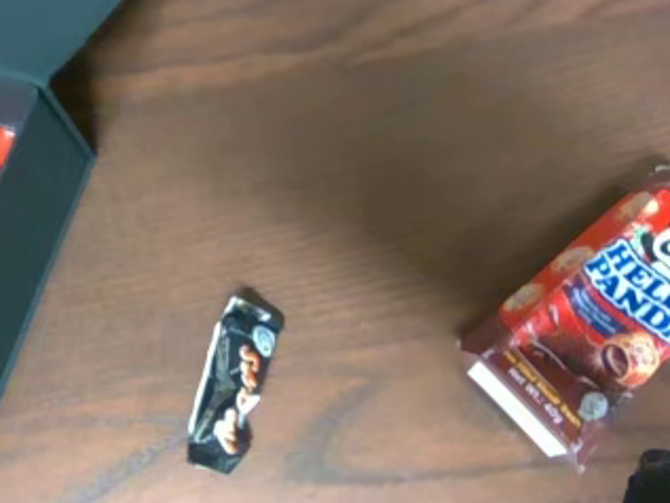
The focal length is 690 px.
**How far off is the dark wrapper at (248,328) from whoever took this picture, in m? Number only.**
0.337

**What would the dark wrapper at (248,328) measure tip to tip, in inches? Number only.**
3.3

